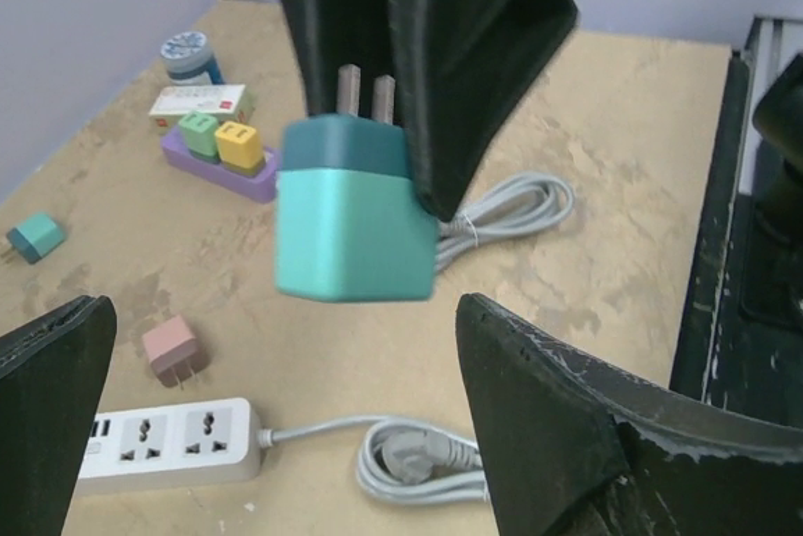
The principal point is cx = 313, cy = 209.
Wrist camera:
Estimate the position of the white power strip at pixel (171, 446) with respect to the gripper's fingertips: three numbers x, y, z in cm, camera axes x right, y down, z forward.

(-9.3, 14.3, 27.4)

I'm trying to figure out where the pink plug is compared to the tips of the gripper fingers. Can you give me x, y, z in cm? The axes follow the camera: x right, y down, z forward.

(-10.3, 9.1, 33.3)

